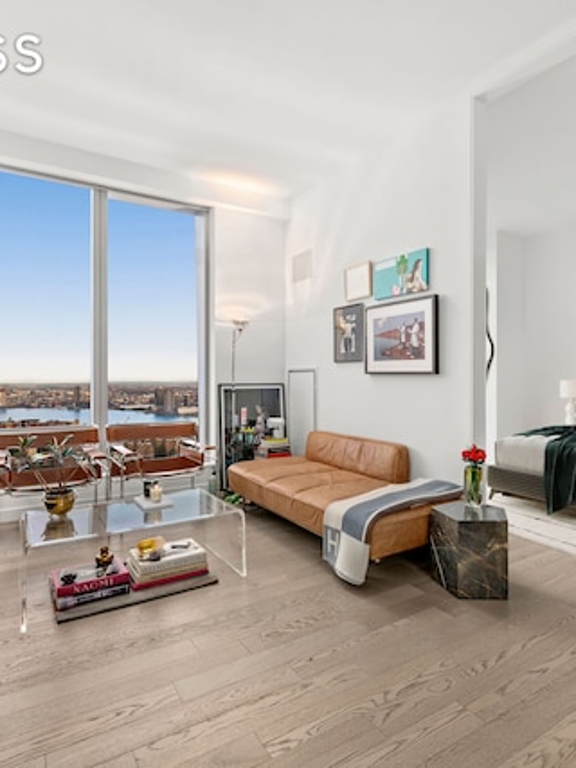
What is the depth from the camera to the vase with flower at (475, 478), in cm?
276.0
